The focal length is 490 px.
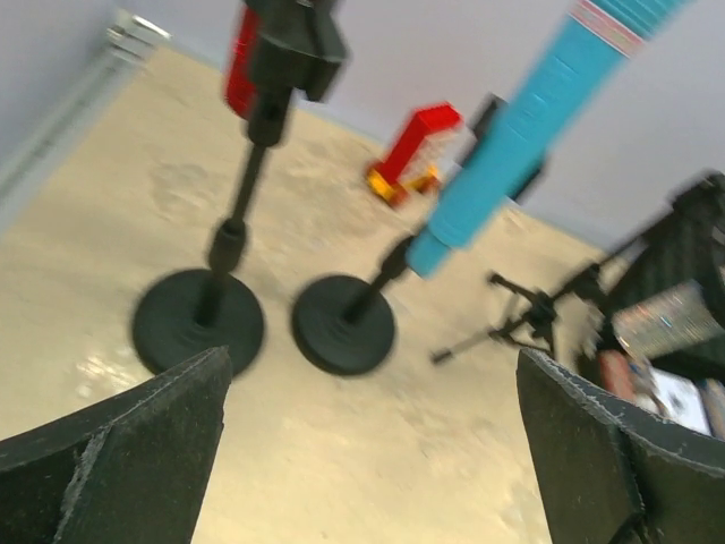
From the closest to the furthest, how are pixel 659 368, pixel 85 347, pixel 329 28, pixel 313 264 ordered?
pixel 329 28 → pixel 85 347 → pixel 313 264 → pixel 659 368

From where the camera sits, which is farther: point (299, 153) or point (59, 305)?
point (299, 153)

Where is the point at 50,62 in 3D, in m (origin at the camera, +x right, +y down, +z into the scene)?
(-0.315, -0.212, 0.515)

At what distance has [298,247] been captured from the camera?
20.63 inches

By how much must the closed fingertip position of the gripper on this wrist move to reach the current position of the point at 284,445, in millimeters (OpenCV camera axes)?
(-67, 119, 260)

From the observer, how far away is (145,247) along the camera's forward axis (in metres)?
0.456

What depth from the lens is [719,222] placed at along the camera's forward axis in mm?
324

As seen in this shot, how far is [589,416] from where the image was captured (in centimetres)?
8.9

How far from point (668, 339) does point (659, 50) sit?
1.297 ft

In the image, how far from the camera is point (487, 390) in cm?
52.2

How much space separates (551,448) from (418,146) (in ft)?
1.535

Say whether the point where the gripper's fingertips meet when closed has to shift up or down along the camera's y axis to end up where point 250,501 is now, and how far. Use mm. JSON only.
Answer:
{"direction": "down", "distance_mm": 150}

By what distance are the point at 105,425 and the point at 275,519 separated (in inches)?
13.04

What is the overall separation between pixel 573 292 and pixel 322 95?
335 mm

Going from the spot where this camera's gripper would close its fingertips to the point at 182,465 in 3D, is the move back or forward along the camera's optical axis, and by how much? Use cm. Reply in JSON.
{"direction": "back", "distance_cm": 3.3}

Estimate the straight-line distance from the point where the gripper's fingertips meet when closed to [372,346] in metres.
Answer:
0.333

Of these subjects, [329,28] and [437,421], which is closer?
[329,28]

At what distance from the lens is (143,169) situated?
19.71 inches

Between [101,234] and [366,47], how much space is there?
38.0 centimetres

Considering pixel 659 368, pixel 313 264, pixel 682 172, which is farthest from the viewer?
pixel 682 172

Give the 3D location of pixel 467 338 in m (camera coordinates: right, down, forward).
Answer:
(0.120, 0.076, 0.549)

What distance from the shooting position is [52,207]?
44.2 cm

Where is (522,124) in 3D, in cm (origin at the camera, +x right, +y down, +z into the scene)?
(8.1, -7.4, 23.9)

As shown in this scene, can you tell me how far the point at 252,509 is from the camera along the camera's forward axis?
374mm

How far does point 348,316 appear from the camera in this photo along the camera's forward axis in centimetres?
47.1

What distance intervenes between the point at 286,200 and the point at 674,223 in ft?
1.256
